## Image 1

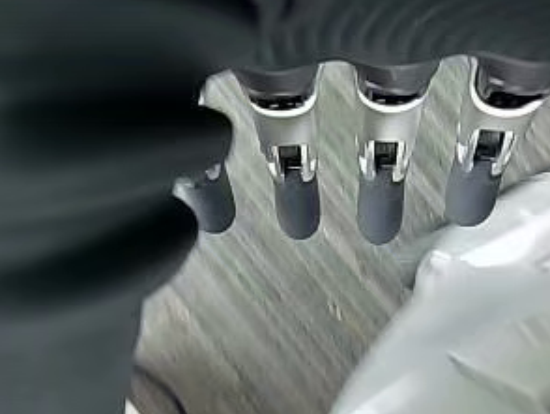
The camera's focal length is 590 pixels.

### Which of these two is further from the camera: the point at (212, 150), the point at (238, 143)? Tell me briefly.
The point at (238, 143) is farther.

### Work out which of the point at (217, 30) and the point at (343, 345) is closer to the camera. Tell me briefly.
It's the point at (217, 30).

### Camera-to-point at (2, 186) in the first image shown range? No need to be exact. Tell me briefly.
2 inches, roughly.

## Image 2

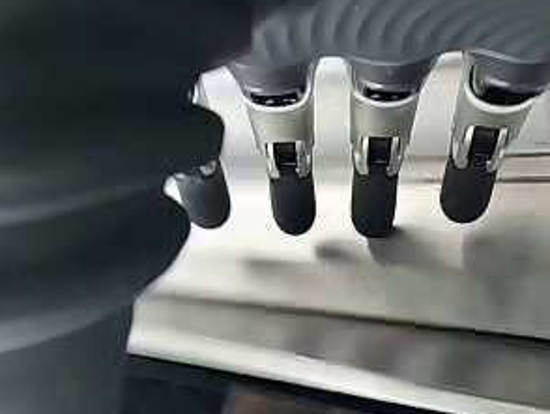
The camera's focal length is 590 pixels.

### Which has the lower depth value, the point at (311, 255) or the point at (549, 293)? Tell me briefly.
The nearer one is the point at (549, 293).

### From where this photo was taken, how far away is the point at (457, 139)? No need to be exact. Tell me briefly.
Close to 5 inches.

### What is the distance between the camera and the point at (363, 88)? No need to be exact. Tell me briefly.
About 6 inches from the camera.

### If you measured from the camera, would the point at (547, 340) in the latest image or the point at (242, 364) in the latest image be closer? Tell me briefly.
Going with the point at (547, 340) in the latest image.

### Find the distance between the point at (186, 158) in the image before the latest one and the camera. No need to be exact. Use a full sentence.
The point at (186, 158) in the image before the latest one sits about 3 inches away.

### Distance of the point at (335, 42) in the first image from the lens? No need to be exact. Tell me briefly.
Looks like 3 inches.

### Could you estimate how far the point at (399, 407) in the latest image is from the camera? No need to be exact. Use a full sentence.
The camera is 6 inches from the point at (399, 407) in the latest image.

